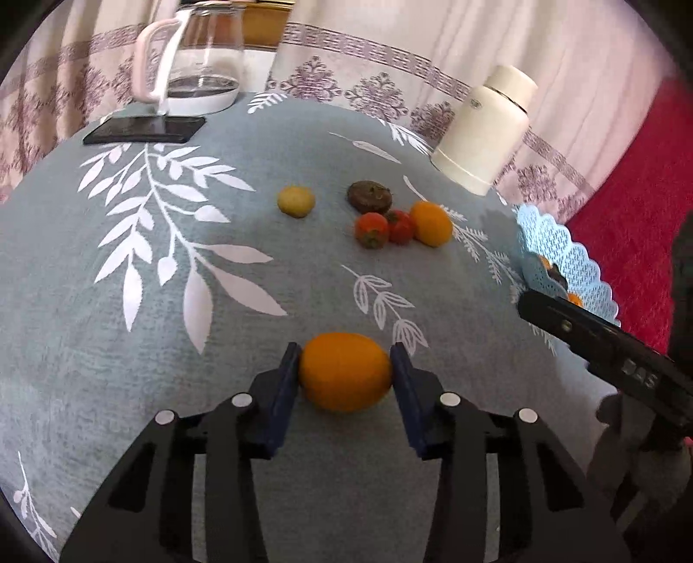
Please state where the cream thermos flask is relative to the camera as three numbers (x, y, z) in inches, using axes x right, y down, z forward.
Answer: (9.0, -9.7, 13.0)
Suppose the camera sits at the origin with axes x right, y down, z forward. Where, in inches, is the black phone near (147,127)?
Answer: (-9.4, -7.5, 8.5)
